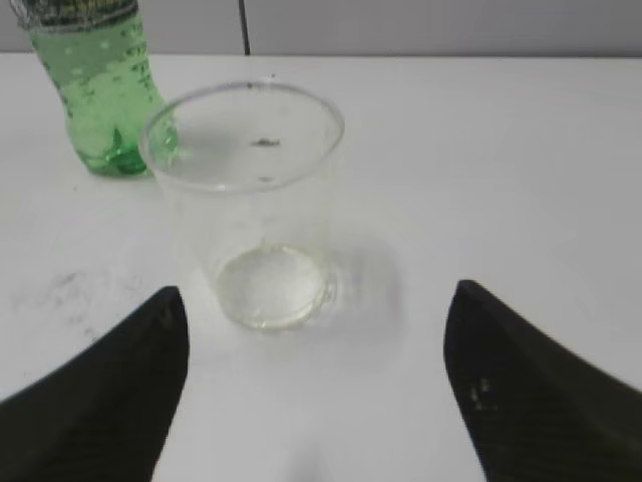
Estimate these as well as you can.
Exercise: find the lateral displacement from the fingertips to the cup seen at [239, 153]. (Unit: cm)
left by 3.4 cm
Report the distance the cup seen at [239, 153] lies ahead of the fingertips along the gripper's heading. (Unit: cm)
around 11.8 cm
